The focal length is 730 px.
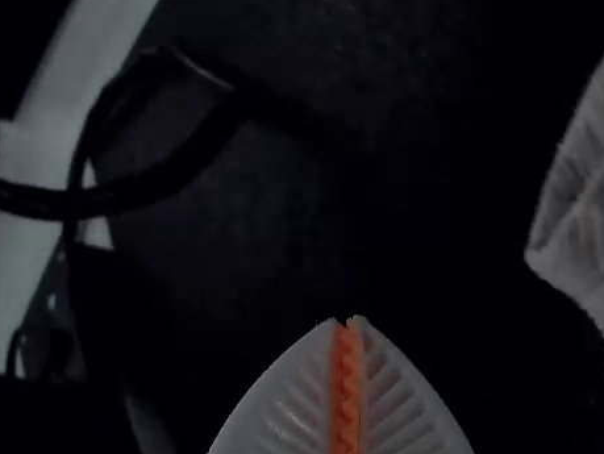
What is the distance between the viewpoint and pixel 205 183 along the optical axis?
35.9 centimetres

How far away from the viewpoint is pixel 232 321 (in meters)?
0.320

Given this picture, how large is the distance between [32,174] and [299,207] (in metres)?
0.406

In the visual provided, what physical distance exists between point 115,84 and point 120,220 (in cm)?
9.2

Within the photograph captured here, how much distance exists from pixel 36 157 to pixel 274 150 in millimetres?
385

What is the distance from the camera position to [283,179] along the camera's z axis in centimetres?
31.2

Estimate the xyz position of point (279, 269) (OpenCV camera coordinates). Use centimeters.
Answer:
(-0.9, 1.7, 30.2)

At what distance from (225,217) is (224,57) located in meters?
0.092

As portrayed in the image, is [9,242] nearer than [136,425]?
No

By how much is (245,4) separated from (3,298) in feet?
1.289

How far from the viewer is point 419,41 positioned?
0.869ft

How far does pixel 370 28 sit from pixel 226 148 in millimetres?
99

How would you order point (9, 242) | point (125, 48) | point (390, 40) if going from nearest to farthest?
point (390, 40) → point (125, 48) → point (9, 242)

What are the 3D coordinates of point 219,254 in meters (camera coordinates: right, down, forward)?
(-0.039, 0.013, 0.338)

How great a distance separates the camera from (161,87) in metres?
0.425

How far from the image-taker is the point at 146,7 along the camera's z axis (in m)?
0.500

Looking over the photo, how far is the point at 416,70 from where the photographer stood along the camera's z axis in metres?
0.263

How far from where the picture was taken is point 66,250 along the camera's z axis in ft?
1.282

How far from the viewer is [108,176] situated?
46.0 centimetres

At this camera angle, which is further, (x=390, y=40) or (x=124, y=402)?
(x=124, y=402)

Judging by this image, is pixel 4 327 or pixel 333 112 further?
pixel 4 327

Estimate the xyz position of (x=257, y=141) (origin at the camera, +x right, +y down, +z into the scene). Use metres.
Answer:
(-0.021, -0.039, 0.333)

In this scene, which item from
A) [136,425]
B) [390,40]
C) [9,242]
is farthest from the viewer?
[9,242]
